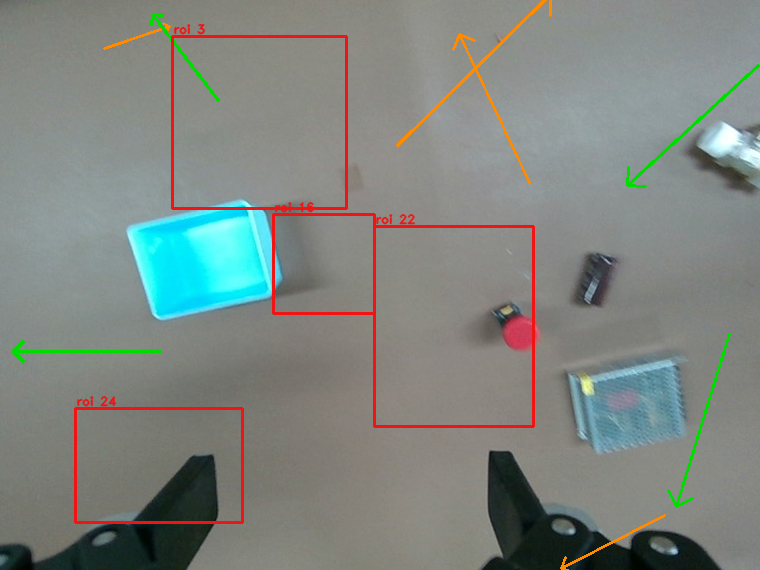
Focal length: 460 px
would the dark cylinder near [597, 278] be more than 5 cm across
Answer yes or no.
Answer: No
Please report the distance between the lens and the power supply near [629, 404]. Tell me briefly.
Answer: 55.1 cm or so.
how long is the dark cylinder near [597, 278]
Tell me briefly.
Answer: Around 6.1 cm, longest side.
